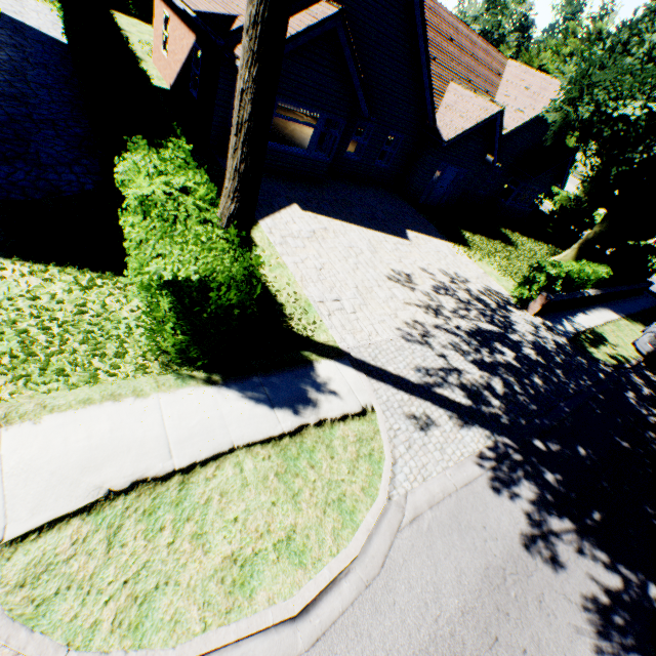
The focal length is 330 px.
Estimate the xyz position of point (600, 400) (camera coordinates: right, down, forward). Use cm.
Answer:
(865, 230, 1043)

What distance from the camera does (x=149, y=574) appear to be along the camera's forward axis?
3.56m

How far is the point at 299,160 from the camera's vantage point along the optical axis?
13227 millimetres

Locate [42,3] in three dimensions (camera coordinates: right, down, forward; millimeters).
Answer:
(-14958, -17000, 17188)

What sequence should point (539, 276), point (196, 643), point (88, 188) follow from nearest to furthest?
point (196, 643)
point (88, 188)
point (539, 276)

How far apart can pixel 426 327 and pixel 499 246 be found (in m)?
12.1

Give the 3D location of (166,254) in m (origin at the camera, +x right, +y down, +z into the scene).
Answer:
(-2.23, -1.01, 4.53)

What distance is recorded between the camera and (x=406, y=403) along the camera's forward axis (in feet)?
22.8

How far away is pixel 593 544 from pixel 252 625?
659 centimetres

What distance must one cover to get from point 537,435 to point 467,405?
6.57 ft

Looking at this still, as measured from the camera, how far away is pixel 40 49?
12773mm

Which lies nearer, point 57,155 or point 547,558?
point 547,558

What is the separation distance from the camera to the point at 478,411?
7.70 meters

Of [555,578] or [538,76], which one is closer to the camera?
[555,578]

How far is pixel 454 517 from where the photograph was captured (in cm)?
557

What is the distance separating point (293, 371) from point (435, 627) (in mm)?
4238

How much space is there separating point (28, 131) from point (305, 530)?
11726 millimetres

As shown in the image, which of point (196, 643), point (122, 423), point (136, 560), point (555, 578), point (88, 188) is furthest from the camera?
point (88, 188)

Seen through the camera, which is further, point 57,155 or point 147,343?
point 57,155

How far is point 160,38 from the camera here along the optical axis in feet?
52.0

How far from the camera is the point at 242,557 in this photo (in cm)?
399

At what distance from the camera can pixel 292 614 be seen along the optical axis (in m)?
3.79

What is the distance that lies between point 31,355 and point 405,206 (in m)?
16.2
